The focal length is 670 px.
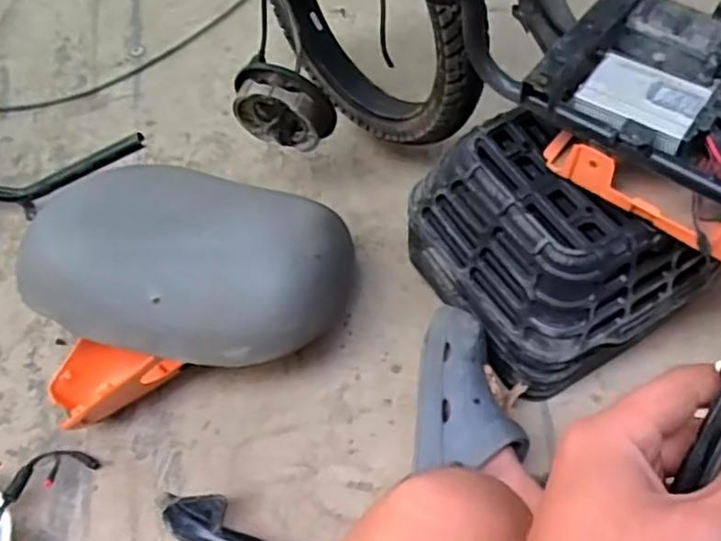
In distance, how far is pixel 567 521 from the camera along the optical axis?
0.21 meters

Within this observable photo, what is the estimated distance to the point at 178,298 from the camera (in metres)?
0.68

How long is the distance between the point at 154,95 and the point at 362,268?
0.45 m

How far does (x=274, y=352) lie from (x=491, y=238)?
0.812ft

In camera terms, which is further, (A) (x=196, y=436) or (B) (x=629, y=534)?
(A) (x=196, y=436)

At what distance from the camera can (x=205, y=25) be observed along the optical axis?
3.672 feet

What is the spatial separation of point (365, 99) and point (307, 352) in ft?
1.16

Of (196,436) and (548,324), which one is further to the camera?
(196,436)

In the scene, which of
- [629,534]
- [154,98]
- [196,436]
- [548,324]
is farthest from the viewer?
[154,98]

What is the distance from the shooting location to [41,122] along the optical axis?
1.02 metres

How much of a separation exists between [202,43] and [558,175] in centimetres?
69.2

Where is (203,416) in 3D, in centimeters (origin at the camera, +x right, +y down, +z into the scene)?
(-17.7, 16.6, 76.9)

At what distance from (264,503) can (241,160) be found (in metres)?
0.48

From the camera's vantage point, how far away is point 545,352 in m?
0.65

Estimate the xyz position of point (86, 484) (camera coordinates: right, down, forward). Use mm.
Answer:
(-294, 230, 734)

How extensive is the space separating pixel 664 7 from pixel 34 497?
2.628 ft

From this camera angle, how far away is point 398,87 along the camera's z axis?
3.303 ft

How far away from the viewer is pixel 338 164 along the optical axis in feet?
3.09

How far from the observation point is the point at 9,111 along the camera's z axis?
1.03 meters

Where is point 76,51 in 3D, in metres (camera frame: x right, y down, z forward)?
(-0.459, -0.353, 1.104)

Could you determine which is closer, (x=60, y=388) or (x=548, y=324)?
(x=548, y=324)

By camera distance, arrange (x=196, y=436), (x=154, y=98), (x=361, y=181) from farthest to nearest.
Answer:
(x=154, y=98)
(x=361, y=181)
(x=196, y=436)

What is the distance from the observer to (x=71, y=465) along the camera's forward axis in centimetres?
73.4
